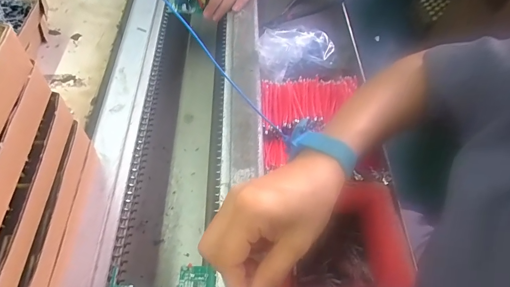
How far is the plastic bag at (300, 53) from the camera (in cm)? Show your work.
Edges: (258, 51), (335, 51)
Actual size ≈ 12.1 cm
Size in pixels = 335 − 258 = 77 px
Focal length ≈ 320 px
Depth = focal length × actual size / size in pixels = 320 × 12.1 / 77 = 50.3 cm
